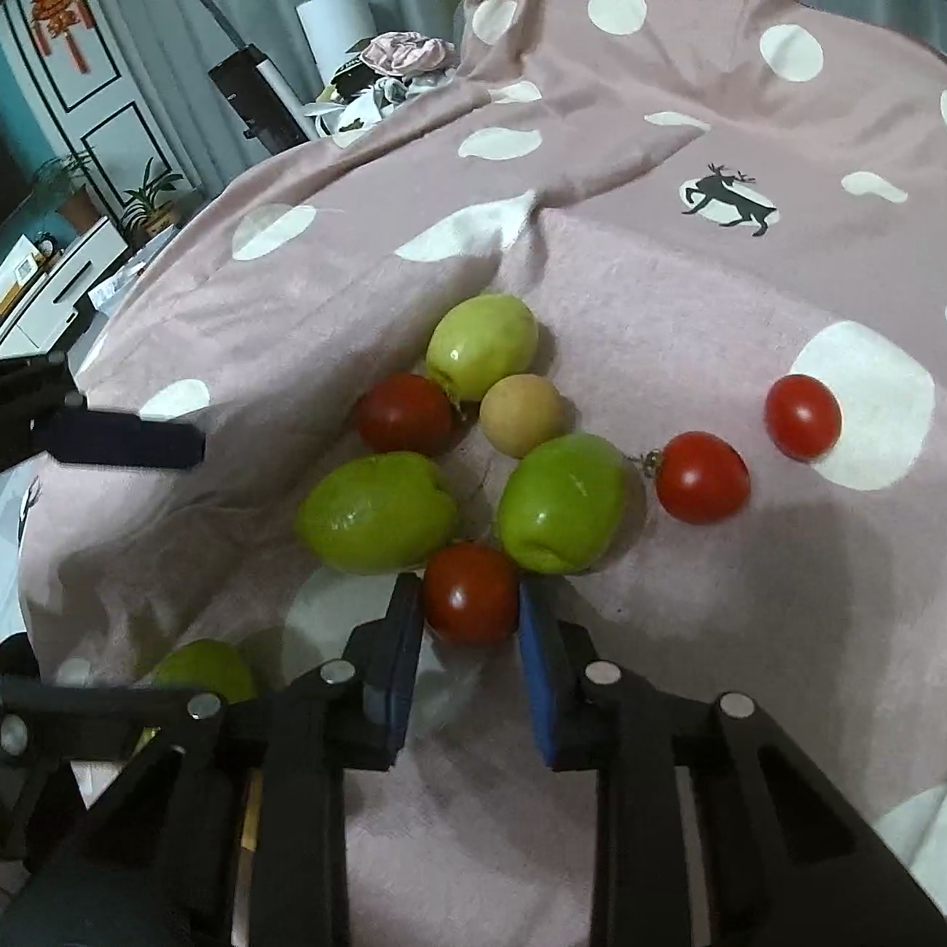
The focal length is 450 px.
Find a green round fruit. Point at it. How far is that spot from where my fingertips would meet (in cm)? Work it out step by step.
Where the fingertips would meet: pixel (478, 599), depth ~ 12.9 cm
Green round fruit: pixel (562, 504), depth ~ 10.3 cm
Ahead = object depth - fingertip depth = 10.3 - 12.9 = -2.6 cm
Right of the fingertips ~ 1.9 cm
Down from the fingertips ~ -3.0 cm
Total distance = sqrt(ahead**2 + right**2 + down**2) = sqrt((-2.6)**2 + 1.9**2 + (-3.0)**2) = 4.4 cm
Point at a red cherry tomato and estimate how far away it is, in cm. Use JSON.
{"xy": [805, 419], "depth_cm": 11.1}
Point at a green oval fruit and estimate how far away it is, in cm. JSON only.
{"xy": [380, 514], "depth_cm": 11.2}
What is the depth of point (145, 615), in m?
0.111
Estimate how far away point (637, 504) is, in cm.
12.7
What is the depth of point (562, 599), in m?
0.119
